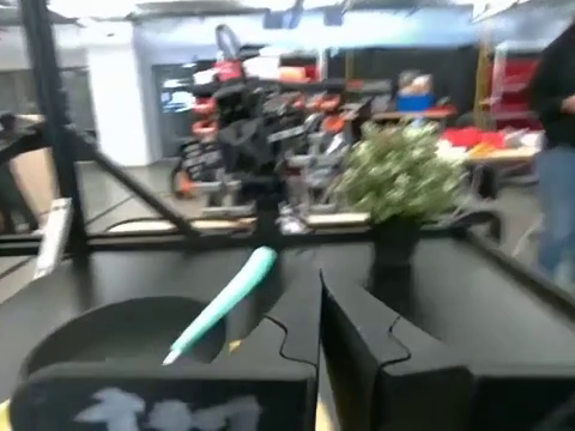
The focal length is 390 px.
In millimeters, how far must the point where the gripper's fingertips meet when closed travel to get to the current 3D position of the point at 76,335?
284

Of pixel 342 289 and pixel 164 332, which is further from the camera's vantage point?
pixel 164 332

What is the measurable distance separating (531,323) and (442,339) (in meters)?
0.112

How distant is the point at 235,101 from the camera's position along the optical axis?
0.539 metres

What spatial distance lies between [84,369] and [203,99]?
2319mm

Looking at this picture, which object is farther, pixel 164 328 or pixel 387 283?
pixel 387 283

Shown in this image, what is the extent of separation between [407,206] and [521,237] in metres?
2.831

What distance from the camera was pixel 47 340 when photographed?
0.292 m

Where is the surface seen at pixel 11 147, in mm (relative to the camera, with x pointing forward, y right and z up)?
(765, -559, 137)

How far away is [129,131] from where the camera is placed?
487.5cm

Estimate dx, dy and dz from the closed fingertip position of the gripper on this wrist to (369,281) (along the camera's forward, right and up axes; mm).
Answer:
(441, 107, -75)

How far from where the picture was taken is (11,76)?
168.17 inches

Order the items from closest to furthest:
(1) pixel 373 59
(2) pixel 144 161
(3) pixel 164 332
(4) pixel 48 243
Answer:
(3) pixel 164 332
(4) pixel 48 243
(1) pixel 373 59
(2) pixel 144 161

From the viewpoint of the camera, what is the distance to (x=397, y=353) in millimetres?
61

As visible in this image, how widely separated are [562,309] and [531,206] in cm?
362.1

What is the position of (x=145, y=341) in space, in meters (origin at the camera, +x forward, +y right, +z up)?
(0.339, -0.126, -0.112)

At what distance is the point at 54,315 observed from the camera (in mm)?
483

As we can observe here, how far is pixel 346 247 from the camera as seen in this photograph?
0.678 m

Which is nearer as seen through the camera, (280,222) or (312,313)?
(312,313)

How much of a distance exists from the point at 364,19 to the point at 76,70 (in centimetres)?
346.8

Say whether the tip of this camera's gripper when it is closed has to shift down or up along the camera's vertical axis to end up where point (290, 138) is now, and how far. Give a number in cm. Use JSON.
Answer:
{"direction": "up", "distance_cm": 12.9}

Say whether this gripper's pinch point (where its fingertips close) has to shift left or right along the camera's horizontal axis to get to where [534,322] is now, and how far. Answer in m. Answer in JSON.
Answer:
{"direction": "right", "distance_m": 0.273}

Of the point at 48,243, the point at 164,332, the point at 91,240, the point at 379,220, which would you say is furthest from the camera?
the point at 91,240

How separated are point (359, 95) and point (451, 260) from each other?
7.301ft

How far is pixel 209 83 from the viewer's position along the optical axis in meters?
2.154

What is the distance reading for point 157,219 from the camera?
82.6 cm

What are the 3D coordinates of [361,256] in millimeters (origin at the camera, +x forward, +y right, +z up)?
(641, 121, -68)
